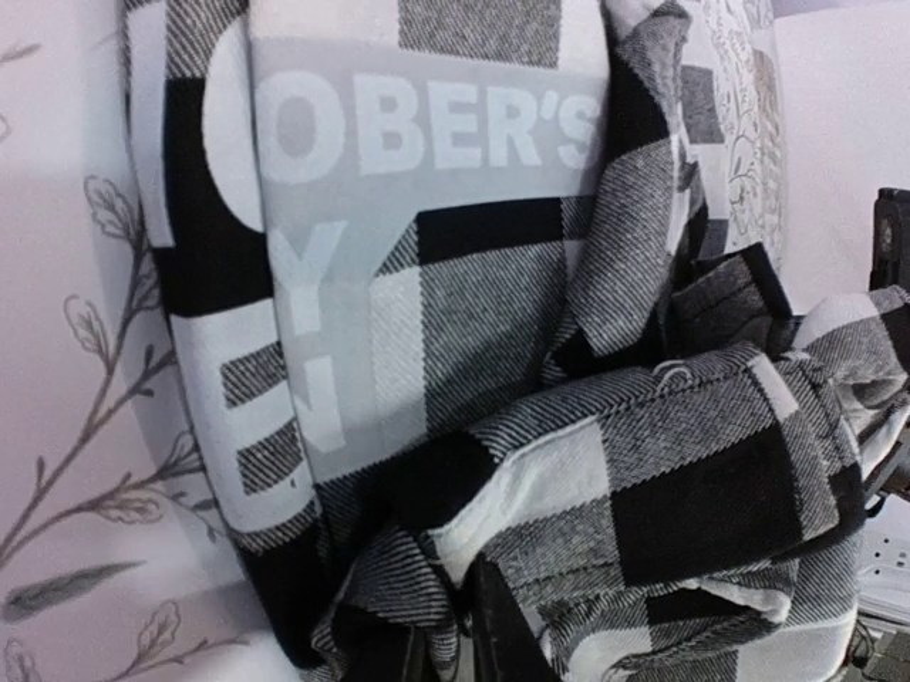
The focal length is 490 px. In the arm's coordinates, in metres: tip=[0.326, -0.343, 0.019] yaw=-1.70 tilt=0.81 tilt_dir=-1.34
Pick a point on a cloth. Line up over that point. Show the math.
Cloth: at (434, 294)
Where the gripper would land: (396, 543)
Error right in the picture ≈ -0.002 m
Error up in the picture ≈ 0.060 m
Picture right, in the arm's axes = (cos(yaw), sin(yaw)) = (cos(-1.70), sin(-1.70)) = (-0.129, -0.992)
Picture up, in the arm's axes = (-sin(yaw), cos(yaw)) = (0.992, -0.129)
Move = error right × picture right + error up × picture up = -0.002 × (-0.129, -0.992) + 0.060 × (0.992, -0.129) = (0.060, -0.006) m
New position = tip + move = (0.326, -0.343) + (0.060, -0.006) = (0.386, -0.349) m
Distance to move = √(0.060² + (-0.006)²) = 0.060 m
Lined up before moving (within 0.02 m)? 0.060 ≥ 0.02, so no
